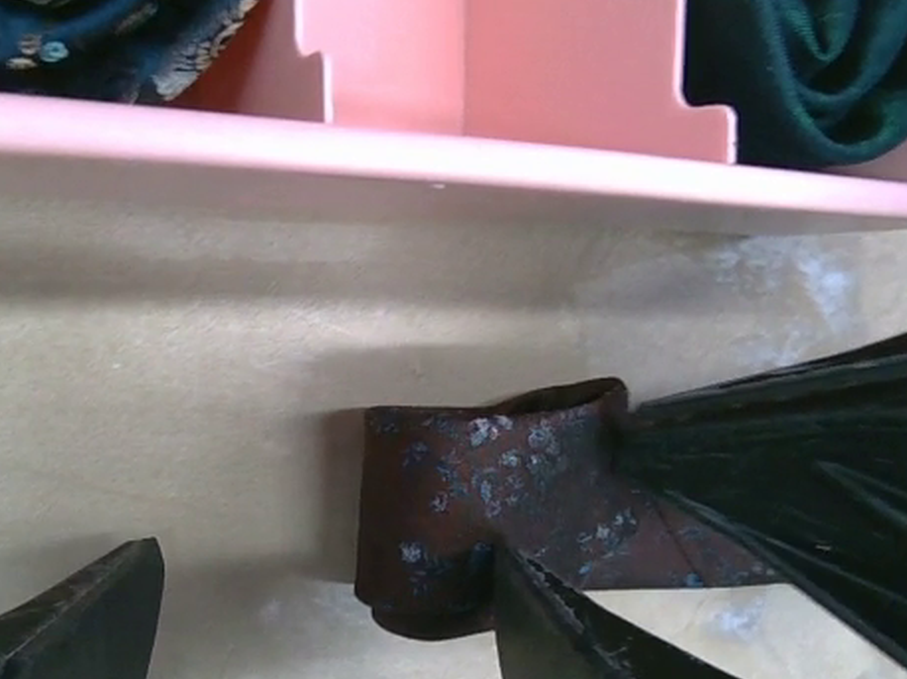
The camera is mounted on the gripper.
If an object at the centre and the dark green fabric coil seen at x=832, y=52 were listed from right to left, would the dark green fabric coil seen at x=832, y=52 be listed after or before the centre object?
before

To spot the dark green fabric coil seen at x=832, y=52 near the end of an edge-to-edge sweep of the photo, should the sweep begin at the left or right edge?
left

